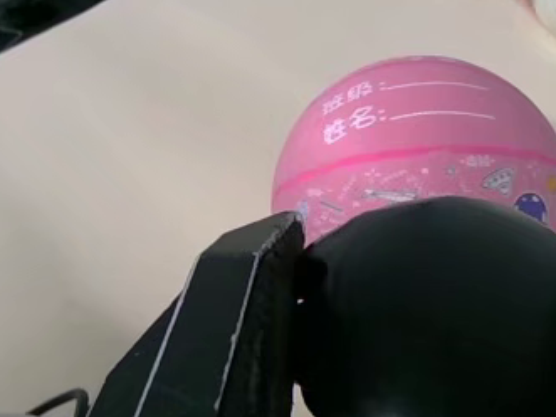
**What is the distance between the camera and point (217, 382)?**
About 6.2 cm

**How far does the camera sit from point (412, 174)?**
About 32.9 cm

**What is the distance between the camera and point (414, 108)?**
About 33.9 cm

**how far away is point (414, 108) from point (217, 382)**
About 29.6 cm

